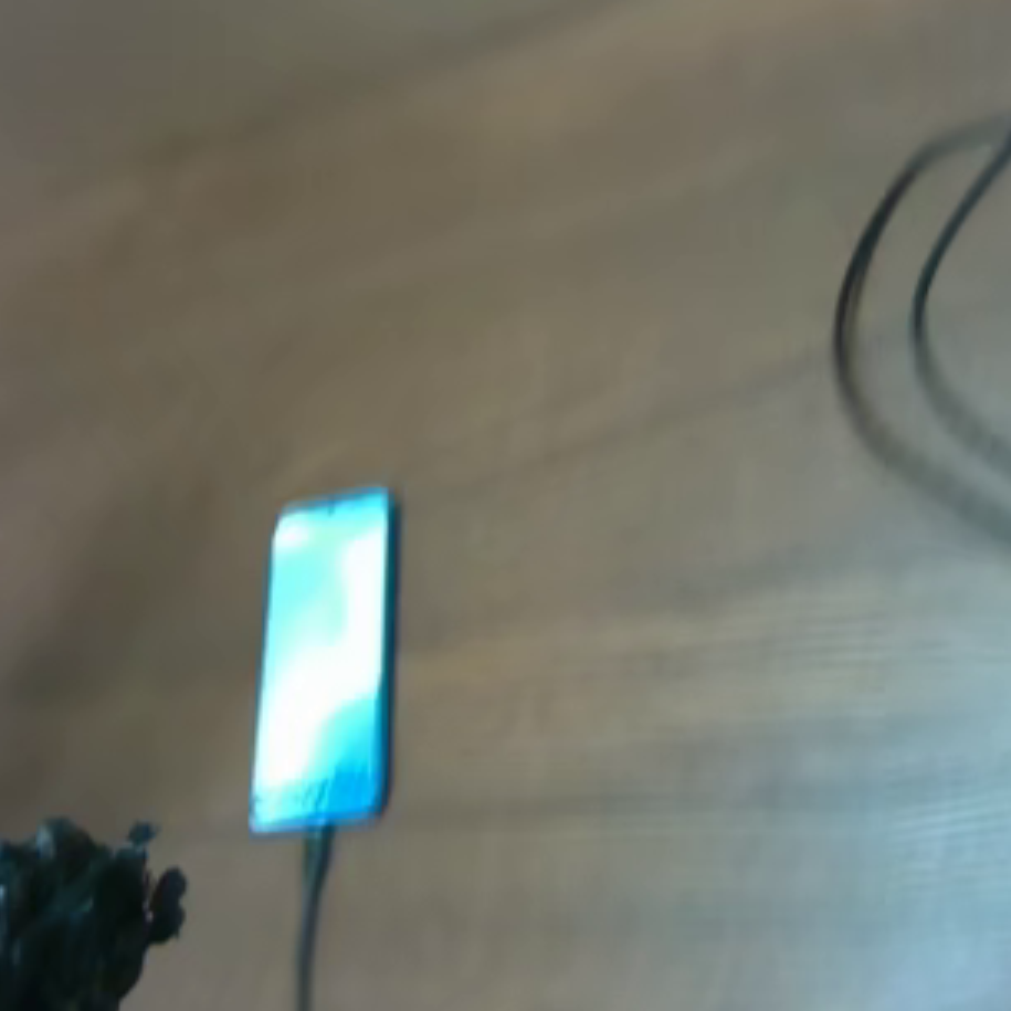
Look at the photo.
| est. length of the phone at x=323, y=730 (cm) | 16.4 |
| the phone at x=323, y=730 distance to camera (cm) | 51.3 |
